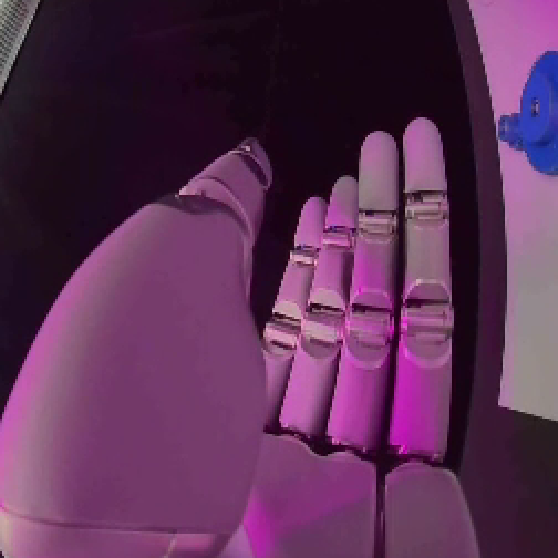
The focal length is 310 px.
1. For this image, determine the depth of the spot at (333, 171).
602 millimetres
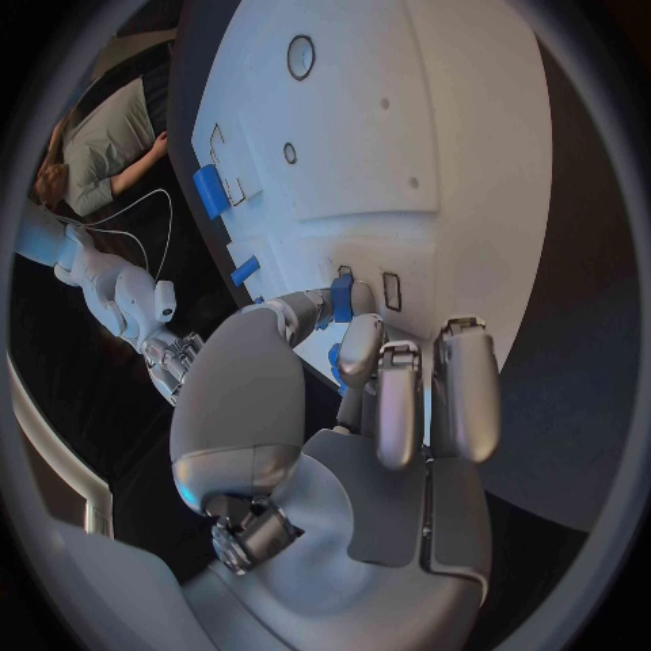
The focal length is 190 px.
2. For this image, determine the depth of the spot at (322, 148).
88 millimetres
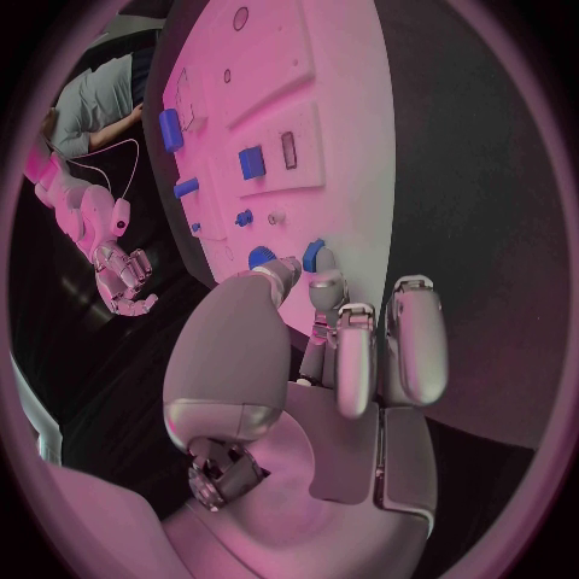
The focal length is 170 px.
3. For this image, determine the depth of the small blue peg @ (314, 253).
154 millimetres
